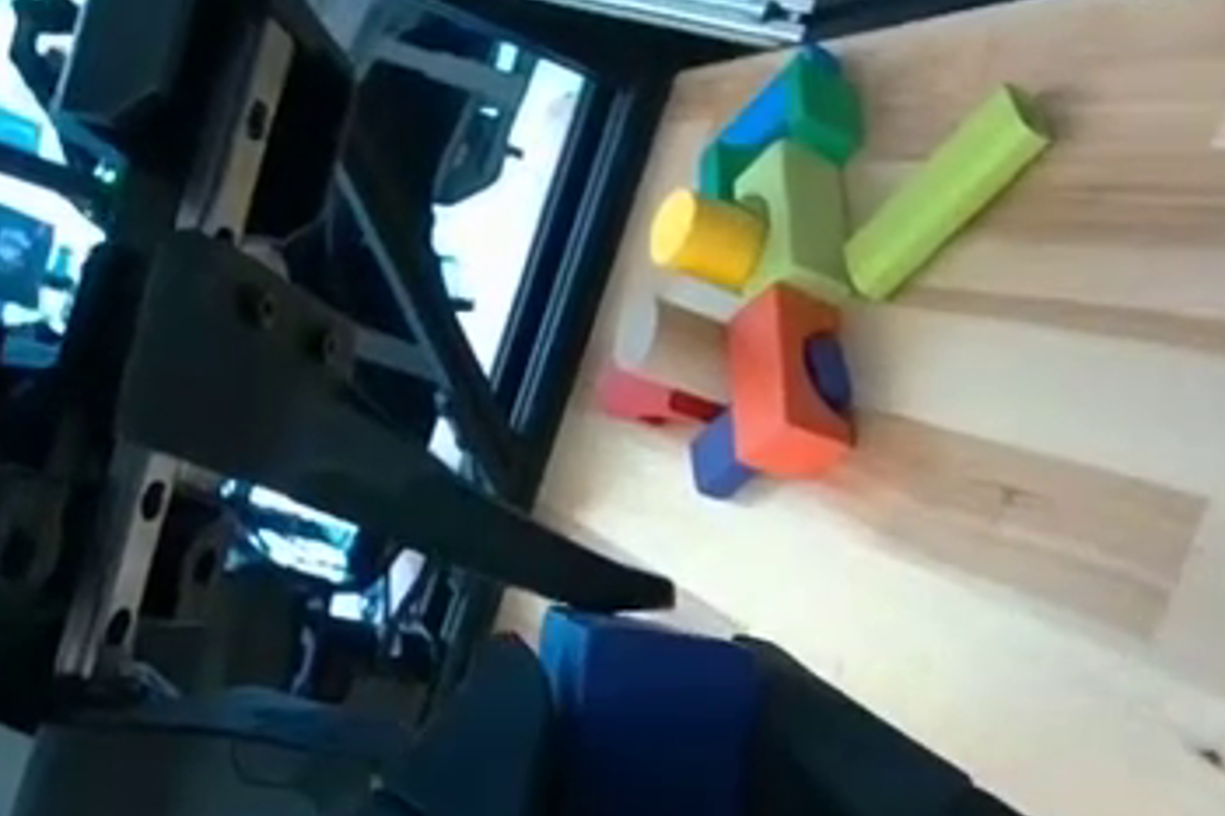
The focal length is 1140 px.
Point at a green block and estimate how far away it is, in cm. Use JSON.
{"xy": [981, 159], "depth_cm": 34.9}
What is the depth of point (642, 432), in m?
0.529
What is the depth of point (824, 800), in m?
0.073
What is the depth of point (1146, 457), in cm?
29.1
